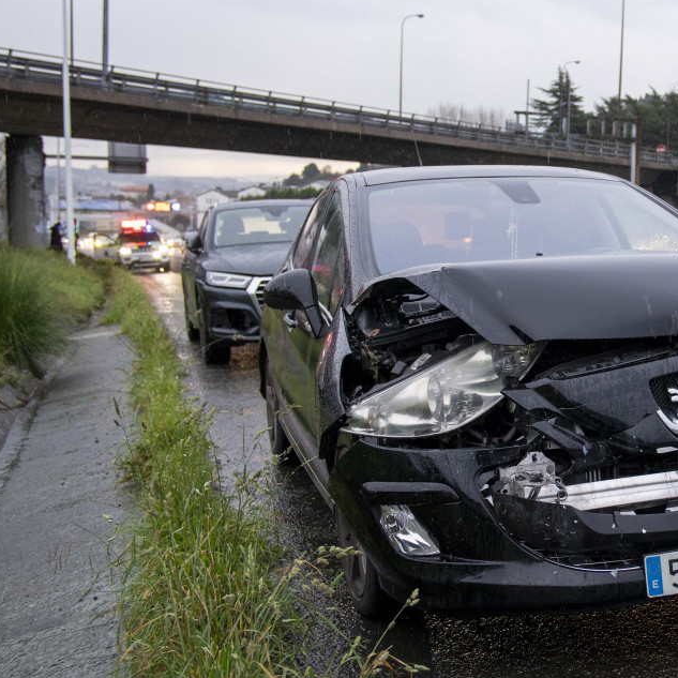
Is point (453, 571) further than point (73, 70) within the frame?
No

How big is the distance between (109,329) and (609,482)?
46.3ft

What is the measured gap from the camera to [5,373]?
33.3 ft

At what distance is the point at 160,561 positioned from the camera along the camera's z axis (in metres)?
3.55

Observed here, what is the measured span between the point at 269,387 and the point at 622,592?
11.8ft

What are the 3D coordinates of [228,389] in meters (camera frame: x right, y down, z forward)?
(-1.00, 0.46, 9.55)

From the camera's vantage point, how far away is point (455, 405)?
302 centimetres

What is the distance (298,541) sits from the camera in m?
4.74

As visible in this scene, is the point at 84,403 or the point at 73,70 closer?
the point at 84,403

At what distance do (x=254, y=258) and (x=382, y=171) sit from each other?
6.10 metres

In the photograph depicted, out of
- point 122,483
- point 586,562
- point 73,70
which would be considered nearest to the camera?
point 586,562

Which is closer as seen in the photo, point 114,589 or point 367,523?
point 367,523

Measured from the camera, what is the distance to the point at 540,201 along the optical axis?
467cm

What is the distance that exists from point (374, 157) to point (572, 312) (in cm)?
5382

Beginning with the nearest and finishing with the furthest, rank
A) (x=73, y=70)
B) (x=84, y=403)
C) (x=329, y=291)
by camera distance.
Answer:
(x=329, y=291)
(x=84, y=403)
(x=73, y=70)

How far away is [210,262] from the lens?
11.2 meters

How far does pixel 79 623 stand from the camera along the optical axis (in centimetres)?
402

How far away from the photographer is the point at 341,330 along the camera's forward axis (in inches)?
143

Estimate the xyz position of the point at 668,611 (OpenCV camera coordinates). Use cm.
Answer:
(114, 94, 357)

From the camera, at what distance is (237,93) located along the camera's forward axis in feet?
163

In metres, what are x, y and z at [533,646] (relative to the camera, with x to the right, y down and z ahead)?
(0.63, 1.00, 3.35)

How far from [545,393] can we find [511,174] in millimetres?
2252

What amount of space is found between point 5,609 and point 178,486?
915 millimetres
